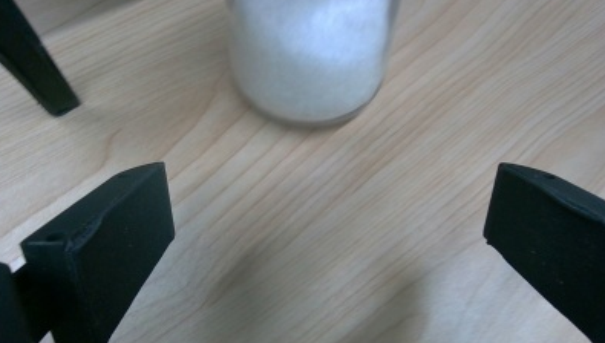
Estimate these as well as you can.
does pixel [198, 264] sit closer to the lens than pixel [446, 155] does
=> Yes
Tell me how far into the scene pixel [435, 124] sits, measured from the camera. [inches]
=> About 6.0 inches
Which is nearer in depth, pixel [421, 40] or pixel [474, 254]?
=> Pixel [474, 254]
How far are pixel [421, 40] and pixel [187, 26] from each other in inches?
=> About 5.0 inches
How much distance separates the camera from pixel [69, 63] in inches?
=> About 6.5 inches
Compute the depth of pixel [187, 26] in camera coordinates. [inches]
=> About 7.1 inches
